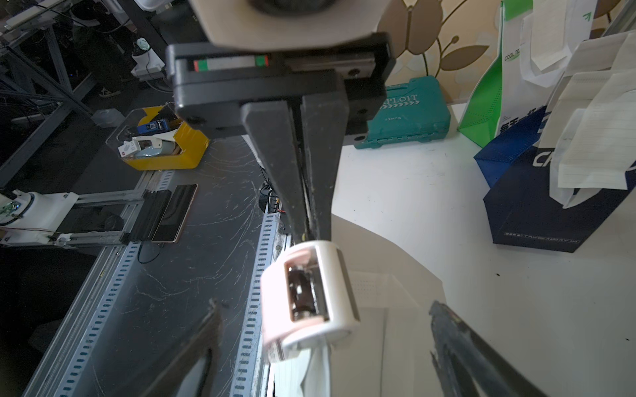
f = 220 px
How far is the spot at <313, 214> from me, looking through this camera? About 121 millimetres.
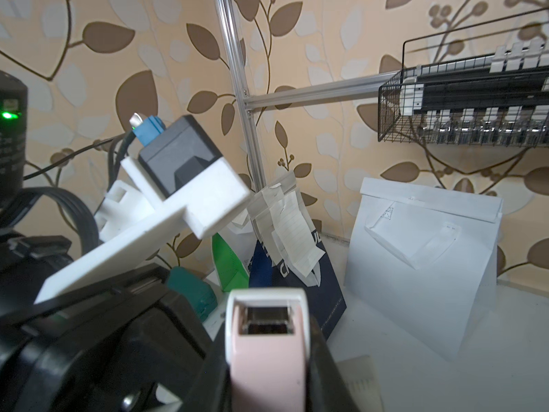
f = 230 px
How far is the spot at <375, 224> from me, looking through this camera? About 498 millimetres.
